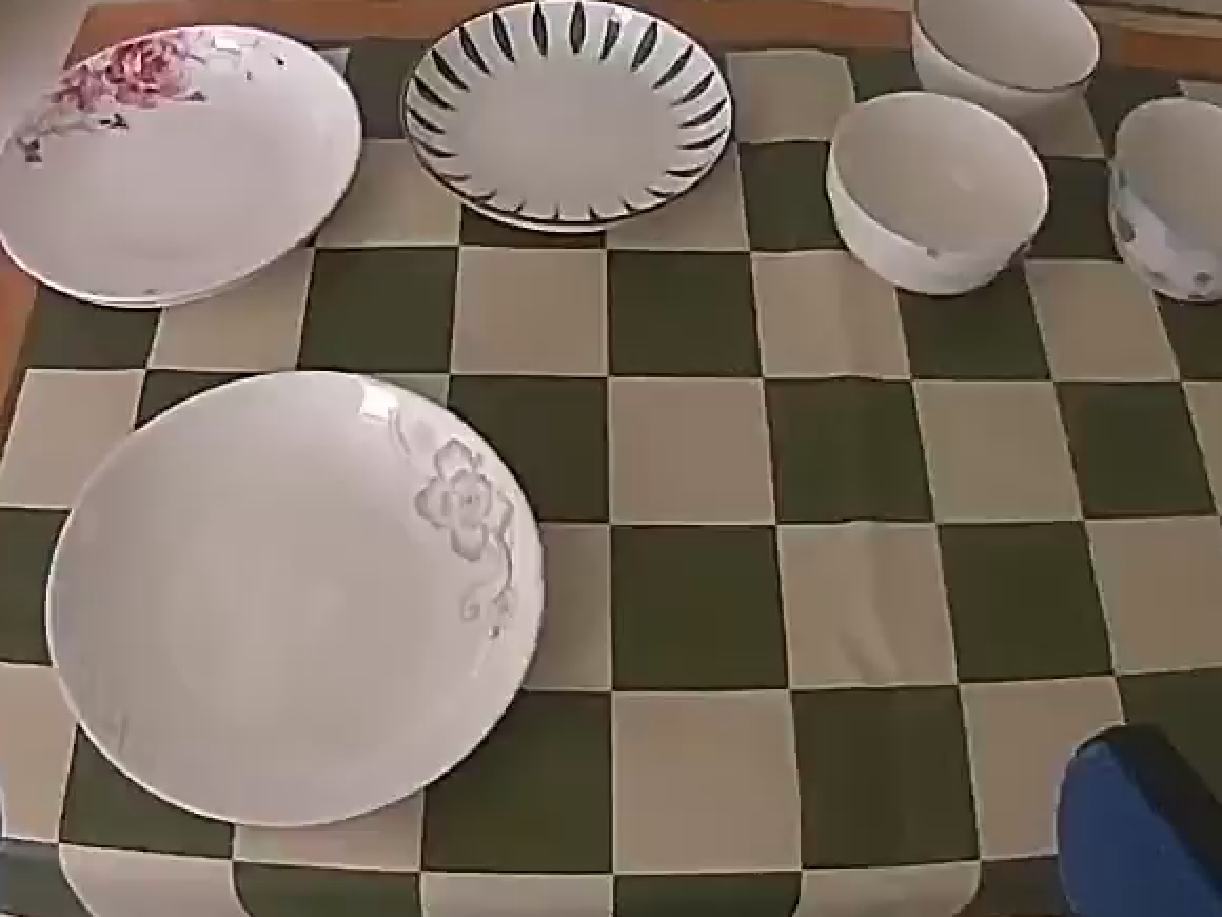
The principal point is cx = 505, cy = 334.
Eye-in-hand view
[request] Report x, y, z in centimetres for the grey flower, relative to the camera, with axes x right, y up, z forward.
[reply] (-10.3, -11.2, 57.7)
